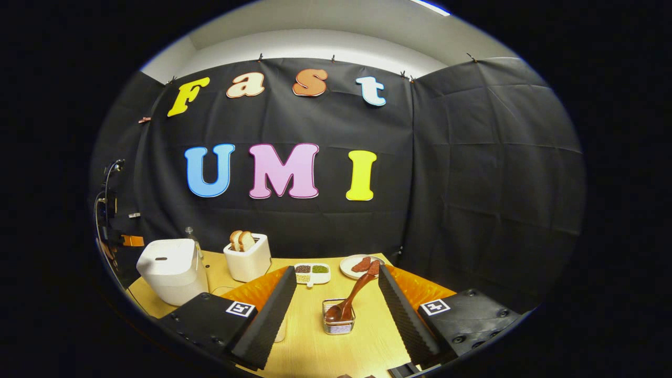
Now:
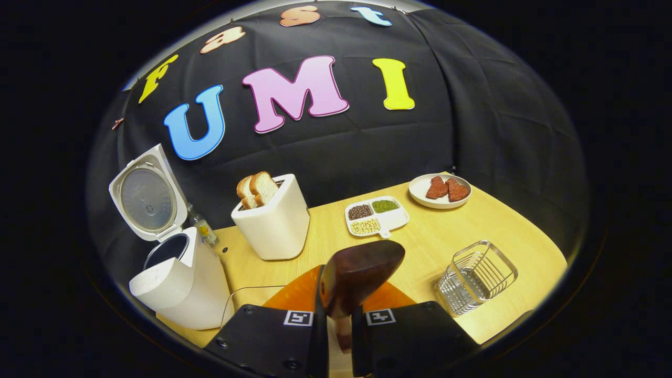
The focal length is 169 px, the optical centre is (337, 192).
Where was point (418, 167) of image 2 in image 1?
[364, 245]
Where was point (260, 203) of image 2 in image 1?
[242, 250]
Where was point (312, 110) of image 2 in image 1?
[291, 192]
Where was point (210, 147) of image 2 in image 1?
[215, 193]
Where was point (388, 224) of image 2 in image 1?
[315, 280]
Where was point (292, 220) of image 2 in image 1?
[258, 263]
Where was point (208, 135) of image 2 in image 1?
[216, 183]
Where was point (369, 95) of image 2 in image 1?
[337, 185]
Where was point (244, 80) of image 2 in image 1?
[251, 149]
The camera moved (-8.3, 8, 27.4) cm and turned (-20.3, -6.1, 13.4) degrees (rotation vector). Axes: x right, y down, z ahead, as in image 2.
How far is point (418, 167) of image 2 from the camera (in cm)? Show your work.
Same point in image 1: (364, 245)
Lens distortion: too large to triangulate
Depth by eye: about 75.4 cm
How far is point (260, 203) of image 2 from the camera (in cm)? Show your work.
Same point in image 1: (242, 250)
Lens distortion: too large to triangulate
Depth by eye: about 33.3 cm
